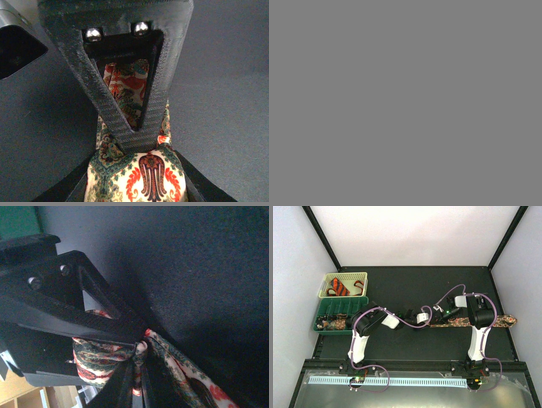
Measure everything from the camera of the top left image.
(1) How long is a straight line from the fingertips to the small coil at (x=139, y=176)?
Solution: 2.7 cm.
